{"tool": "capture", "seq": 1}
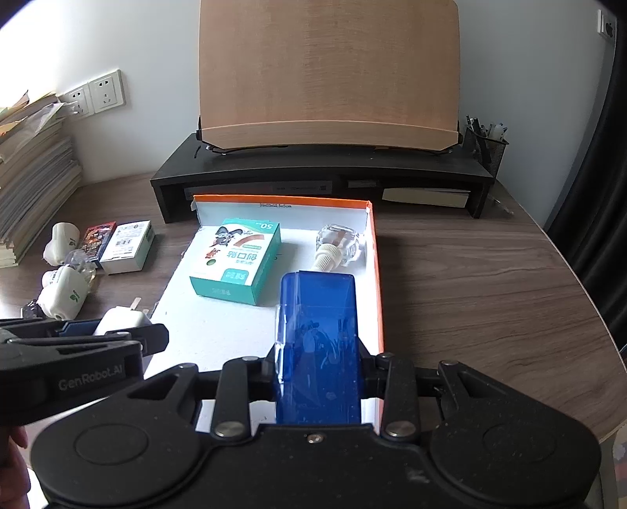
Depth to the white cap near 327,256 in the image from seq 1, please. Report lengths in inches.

11.8

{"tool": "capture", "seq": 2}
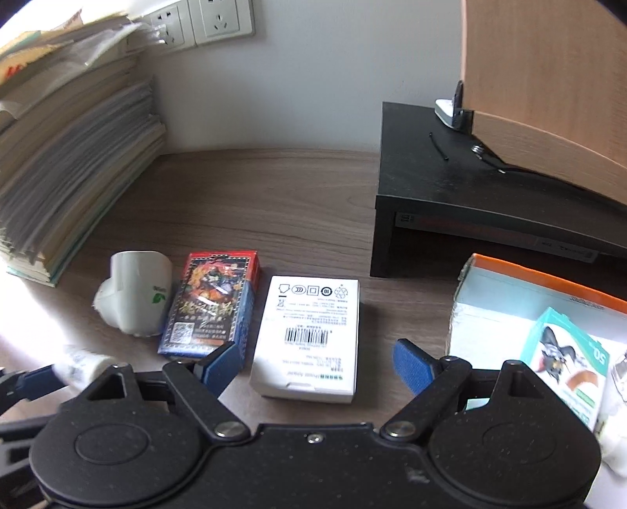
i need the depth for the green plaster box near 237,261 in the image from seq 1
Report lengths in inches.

11.2

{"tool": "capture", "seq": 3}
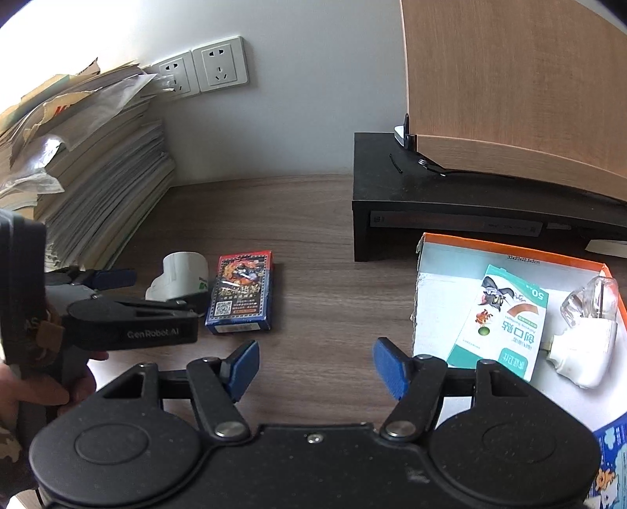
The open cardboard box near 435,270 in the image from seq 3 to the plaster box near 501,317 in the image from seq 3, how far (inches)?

3.6

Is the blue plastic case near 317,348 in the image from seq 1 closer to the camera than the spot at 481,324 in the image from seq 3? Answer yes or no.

Yes.

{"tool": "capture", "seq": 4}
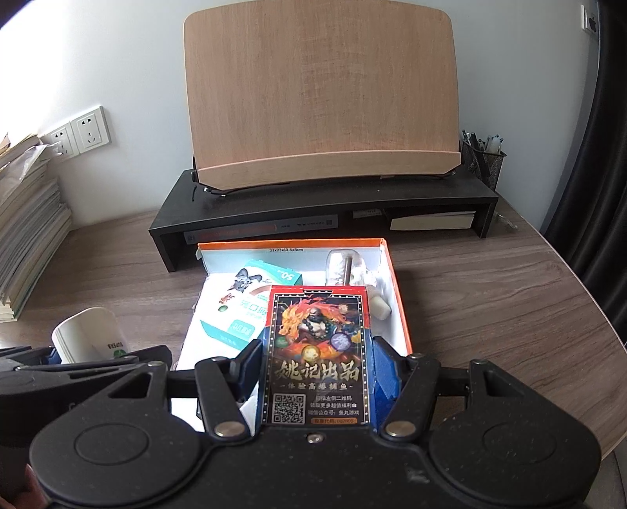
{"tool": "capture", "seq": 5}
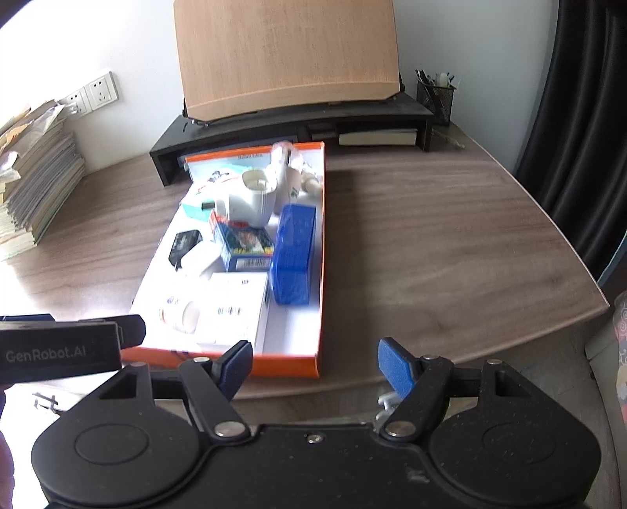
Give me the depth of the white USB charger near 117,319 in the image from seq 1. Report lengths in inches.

6.1

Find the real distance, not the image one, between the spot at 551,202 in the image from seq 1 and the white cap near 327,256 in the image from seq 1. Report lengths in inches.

30.1

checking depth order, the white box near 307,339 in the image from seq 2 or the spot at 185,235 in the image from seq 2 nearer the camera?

white box near 307,339 in the image from seq 2

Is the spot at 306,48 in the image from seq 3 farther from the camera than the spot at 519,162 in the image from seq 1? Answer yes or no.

No.

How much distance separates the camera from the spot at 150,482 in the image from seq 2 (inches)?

1.4

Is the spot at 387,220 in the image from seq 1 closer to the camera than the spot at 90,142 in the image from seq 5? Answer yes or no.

Yes.

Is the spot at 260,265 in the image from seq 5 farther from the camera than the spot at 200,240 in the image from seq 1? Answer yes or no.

No.

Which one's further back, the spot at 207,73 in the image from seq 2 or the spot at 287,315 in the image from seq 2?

spot at 207,73 in the image from seq 2

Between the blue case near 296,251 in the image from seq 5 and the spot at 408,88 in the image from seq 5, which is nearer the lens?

blue case near 296,251 in the image from seq 5

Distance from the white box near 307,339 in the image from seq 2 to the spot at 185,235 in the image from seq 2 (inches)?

7.1

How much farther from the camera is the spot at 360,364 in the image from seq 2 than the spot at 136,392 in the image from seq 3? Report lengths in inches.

4.2

